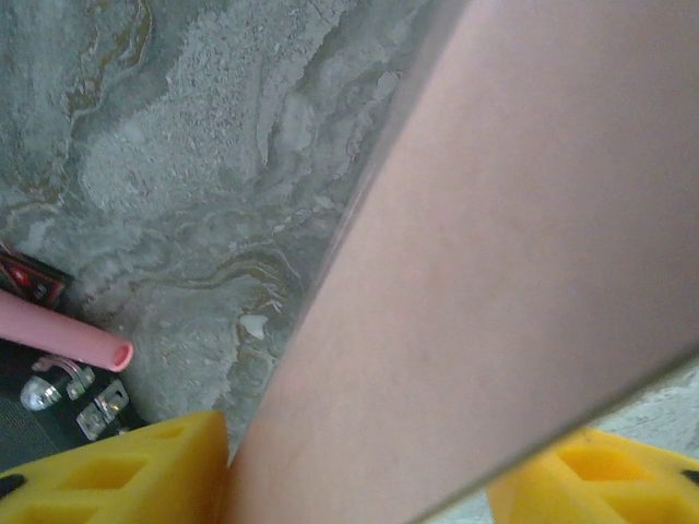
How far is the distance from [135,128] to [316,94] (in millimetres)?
102

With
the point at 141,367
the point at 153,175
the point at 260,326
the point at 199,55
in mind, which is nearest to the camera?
the point at 199,55

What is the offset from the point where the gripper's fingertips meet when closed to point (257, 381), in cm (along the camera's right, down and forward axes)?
(-6.7, 4.8, 20.6)

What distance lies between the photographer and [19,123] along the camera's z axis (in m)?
0.239

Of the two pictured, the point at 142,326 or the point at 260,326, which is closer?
the point at 260,326

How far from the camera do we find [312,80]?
0.568 ft

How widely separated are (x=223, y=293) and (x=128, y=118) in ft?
0.356

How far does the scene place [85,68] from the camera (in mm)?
204

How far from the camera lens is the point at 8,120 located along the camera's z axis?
0.786ft

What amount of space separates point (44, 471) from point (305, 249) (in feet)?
0.535

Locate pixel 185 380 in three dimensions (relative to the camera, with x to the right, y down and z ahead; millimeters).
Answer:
(-128, 91, 329)

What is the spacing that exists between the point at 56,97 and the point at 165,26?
8.6 cm

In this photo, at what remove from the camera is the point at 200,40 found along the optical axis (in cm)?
17.9

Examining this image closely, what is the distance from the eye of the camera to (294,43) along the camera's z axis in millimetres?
167

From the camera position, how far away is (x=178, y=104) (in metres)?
0.199

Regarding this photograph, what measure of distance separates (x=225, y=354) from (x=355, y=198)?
16.1 cm

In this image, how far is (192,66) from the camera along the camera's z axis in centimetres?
18.6

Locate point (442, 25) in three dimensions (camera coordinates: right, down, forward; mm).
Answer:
(32, -83, 148)

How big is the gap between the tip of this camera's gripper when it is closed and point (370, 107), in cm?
12.6

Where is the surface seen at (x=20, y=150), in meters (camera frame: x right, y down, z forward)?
(-0.196, -0.067, 0.250)

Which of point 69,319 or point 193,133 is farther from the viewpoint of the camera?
point 69,319

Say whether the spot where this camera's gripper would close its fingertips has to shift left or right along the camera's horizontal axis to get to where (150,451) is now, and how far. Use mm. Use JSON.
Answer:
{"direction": "left", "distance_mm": 35}

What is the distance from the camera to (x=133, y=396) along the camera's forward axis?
36.8cm

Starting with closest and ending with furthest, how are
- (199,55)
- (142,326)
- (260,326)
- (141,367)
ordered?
1. (199,55)
2. (260,326)
3. (142,326)
4. (141,367)

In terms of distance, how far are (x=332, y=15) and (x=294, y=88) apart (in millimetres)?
32

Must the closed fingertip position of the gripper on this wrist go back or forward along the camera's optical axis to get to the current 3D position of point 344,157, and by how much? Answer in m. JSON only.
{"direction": "forward", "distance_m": 0.094}

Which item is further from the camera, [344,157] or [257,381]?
[257,381]
